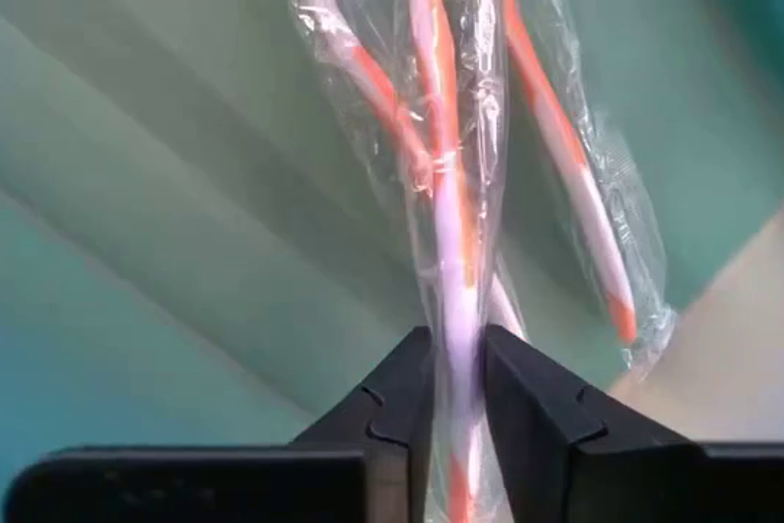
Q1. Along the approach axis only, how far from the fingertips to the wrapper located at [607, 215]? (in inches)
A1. 1.0

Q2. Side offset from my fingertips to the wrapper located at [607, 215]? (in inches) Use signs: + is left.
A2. -1.6

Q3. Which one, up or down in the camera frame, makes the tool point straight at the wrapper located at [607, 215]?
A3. up

